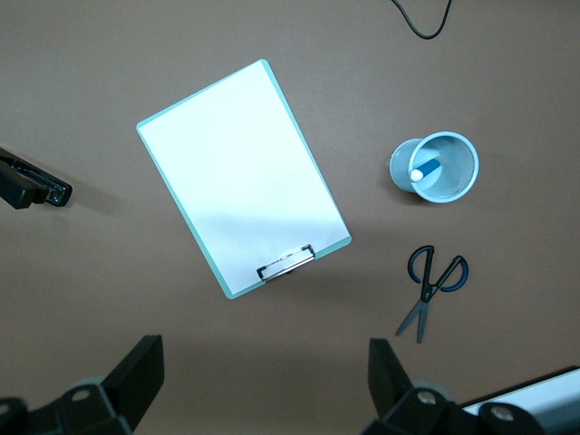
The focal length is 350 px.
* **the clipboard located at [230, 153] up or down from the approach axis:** Up.
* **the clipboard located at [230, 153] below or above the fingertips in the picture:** Above.
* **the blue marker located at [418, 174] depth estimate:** 43cm.
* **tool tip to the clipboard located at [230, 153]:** 41cm.
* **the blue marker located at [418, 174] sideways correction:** 17cm right.
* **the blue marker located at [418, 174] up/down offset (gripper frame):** 8cm up.
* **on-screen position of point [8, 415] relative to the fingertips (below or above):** Below.
